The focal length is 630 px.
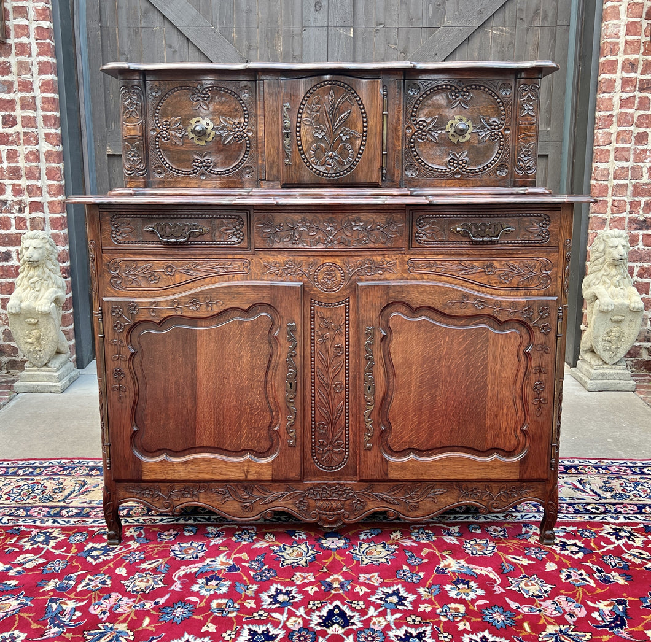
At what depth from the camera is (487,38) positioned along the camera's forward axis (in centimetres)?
390

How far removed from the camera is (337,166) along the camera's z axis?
2.08 metres

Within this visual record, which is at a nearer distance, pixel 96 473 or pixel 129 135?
pixel 129 135

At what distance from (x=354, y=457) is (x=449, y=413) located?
364mm

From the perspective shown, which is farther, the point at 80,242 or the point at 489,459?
the point at 80,242

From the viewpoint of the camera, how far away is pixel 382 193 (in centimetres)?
206

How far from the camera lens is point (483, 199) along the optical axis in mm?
1978

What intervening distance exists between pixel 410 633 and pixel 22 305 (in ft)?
9.34

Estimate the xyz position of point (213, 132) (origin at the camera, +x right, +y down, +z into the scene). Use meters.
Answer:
(-0.37, -0.63, 2.07)

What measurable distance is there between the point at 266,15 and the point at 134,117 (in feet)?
7.08

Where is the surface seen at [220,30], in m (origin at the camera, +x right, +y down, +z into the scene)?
(-0.64, -1.79, 3.85)

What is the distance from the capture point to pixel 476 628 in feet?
5.89

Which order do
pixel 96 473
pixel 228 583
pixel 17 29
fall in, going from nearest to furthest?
1. pixel 228 583
2. pixel 96 473
3. pixel 17 29

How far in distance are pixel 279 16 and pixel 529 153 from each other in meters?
2.39

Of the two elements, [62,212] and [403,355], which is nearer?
[403,355]

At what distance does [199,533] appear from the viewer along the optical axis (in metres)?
2.30

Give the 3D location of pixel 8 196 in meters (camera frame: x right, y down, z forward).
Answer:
(-1.92, -0.76, 3.79)

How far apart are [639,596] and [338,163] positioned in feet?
5.47

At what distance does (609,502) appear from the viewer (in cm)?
251

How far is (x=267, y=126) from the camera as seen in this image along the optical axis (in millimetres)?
2057

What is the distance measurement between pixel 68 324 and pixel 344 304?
2.55m

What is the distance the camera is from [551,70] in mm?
2068

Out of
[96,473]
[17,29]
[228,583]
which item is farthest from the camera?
[17,29]
